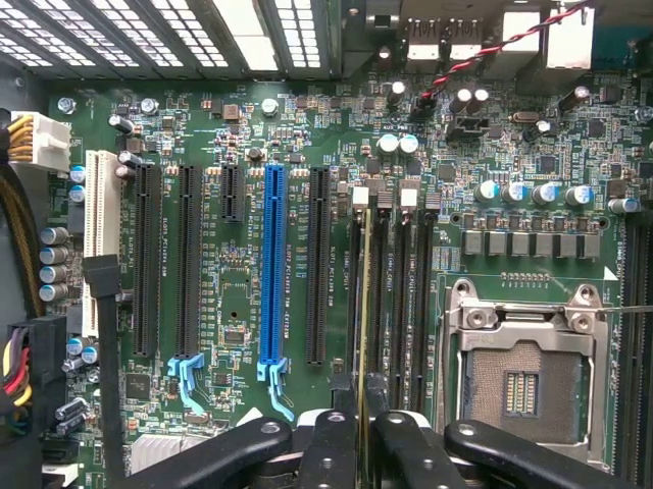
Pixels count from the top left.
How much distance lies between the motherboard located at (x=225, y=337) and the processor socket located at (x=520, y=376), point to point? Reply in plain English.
The direct distance between the motherboard located at (x=225, y=337) and the processor socket located at (x=520, y=376) works out to 13.8 centimeters.
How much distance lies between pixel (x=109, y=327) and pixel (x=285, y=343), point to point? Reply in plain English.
The direct distance between pixel (x=109, y=327) and pixel (x=285, y=343) works out to 8.0 centimeters.
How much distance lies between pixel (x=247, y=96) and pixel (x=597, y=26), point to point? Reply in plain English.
The direct distance between pixel (x=247, y=96) and pixel (x=597, y=26) works out to 15.3 centimeters.
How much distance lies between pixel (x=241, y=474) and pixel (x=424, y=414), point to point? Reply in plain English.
The direct distance between pixel (x=241, y=474) and pixel (x=424, y=414) works out to 11.7 centimeters.
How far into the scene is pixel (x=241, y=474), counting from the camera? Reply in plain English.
The distance between the lens and pixel (x=241, y=474) is 9.2 centimeters.
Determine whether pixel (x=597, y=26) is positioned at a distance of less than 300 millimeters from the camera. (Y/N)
Y
